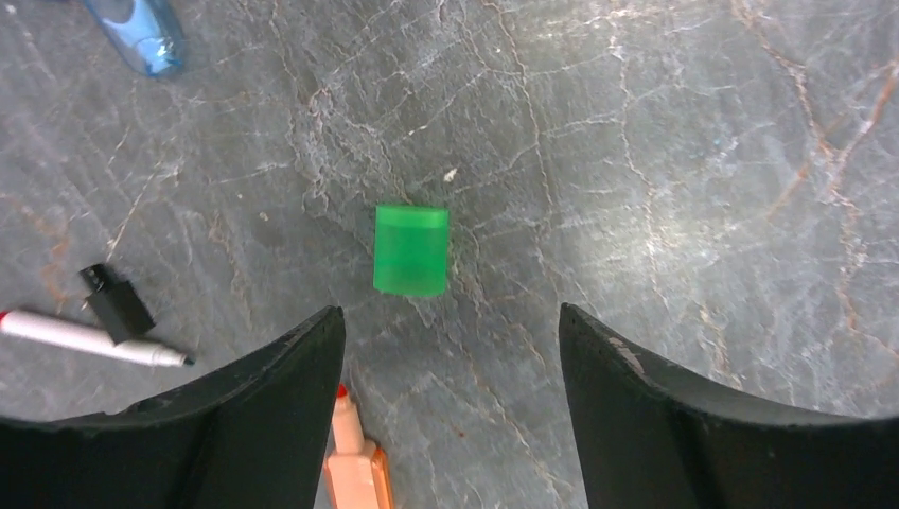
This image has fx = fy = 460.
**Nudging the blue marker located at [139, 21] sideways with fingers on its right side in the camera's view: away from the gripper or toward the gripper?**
away from the gripper

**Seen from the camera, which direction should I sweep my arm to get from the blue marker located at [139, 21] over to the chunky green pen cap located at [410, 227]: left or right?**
right

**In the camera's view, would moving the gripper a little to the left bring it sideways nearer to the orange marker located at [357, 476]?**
yes

